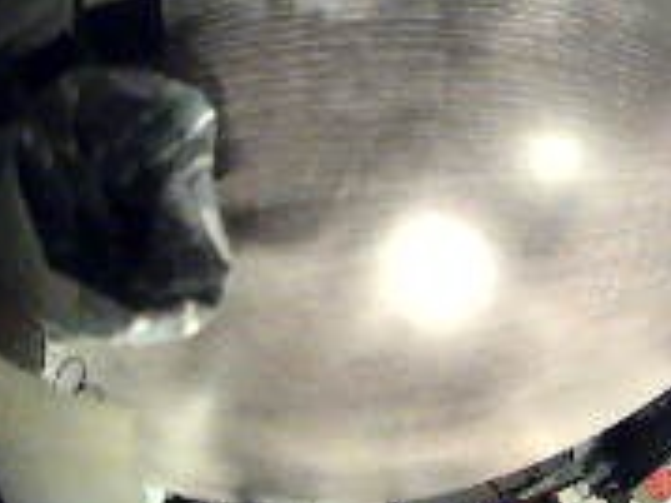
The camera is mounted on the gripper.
Is it more than 20 centimeters from the camera to the surface at (230, 182)?

No

Need depth of the surface at (316, 80) from the camera. No need to be exact.

Approx. 7 centimeters

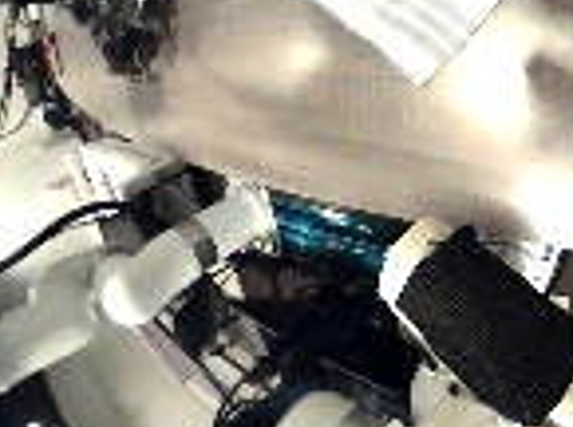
Is it more than 10 centimeters from the camera to the surface at (472, 124)?

Yes

Need depth of the surface at (397, 17) from the camera. No need to be exact.

Approx. 16 centimeters

